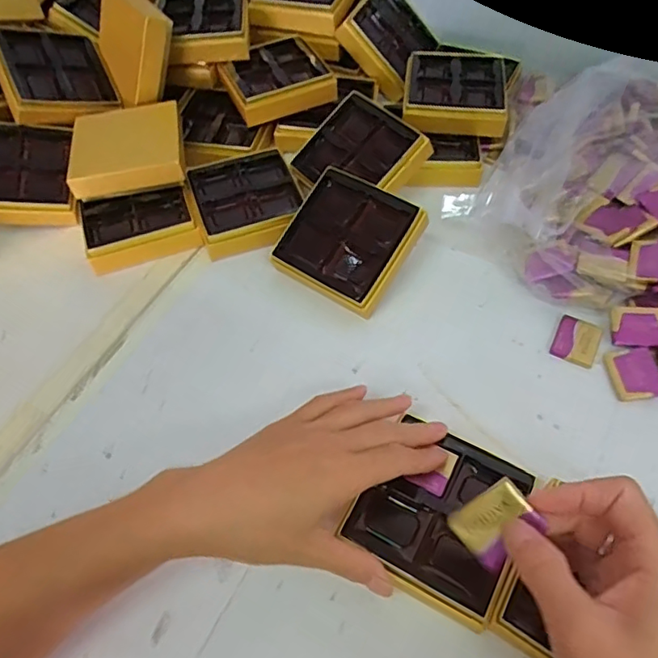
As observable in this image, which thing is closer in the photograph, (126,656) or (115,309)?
(126,656)

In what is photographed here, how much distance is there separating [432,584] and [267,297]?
253 mm

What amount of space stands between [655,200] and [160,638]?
0.488 metres

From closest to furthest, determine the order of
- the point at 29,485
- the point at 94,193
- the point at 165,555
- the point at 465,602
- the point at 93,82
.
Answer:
1. the point at 165,555
2. the point at 465,602
3. the point at 29,485
4. the point at 94,193
5. the point at 93,82

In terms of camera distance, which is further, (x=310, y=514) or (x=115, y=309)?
(x=115, y=309)

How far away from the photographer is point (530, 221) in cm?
43.5

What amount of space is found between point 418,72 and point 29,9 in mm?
428

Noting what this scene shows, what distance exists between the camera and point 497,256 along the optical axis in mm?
481

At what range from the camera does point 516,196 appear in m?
0.424

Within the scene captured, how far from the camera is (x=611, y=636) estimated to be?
0.226m

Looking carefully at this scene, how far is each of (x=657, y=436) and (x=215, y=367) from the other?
1.072 ft

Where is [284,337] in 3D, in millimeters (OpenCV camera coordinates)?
(-37, 7, 448)

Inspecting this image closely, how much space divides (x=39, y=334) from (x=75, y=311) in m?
0.034

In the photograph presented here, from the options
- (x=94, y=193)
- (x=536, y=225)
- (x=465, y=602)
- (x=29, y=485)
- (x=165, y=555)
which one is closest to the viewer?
(x=165, y=555)

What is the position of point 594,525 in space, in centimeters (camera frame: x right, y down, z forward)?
(13.0, 9.6, 27.0)

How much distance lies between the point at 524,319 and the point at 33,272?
43.5 cm

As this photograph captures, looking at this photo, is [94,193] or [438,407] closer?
[438,407]

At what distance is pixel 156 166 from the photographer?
490mm

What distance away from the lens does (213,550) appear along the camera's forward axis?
27.6 cm

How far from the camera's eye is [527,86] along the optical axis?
56.1cm

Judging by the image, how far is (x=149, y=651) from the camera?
0.321 m

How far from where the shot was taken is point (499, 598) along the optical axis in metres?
0.306

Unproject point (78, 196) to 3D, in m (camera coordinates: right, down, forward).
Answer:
(-0.226, -0.120, 0.496)
